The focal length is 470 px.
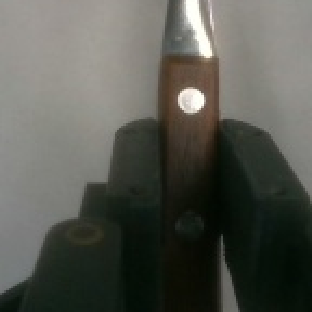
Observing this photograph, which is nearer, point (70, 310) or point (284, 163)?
point (70, 310)

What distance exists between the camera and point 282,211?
2.79 inches

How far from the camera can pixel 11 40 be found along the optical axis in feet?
0.453

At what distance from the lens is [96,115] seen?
136mm

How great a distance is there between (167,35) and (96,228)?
0.042 m

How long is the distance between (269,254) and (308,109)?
0.075 meters

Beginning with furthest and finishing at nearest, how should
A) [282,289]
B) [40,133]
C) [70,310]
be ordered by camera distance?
1. [40,133]
2. [282,289]
3. [70,310]

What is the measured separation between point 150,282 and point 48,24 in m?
0.093

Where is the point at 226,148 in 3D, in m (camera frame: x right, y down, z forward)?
(0.013, -0.002, 0.088)

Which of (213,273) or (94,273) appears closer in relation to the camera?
(94,273)

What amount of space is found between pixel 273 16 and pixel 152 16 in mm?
36

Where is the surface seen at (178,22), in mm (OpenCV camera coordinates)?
(4, -26, 91)

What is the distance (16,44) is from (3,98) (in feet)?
0.055

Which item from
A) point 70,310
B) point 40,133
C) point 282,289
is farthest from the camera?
point 40,133

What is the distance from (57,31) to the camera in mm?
138

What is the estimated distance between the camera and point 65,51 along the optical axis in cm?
13.8

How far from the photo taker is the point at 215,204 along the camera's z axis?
90 millimetres

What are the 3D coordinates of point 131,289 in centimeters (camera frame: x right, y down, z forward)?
(-0.4, 2.0, 7.3)

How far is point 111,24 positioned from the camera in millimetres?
138

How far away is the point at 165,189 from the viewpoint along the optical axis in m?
0.090

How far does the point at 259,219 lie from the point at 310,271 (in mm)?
10

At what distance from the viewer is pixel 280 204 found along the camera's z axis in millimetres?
71

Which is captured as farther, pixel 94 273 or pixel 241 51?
pixel 241 51
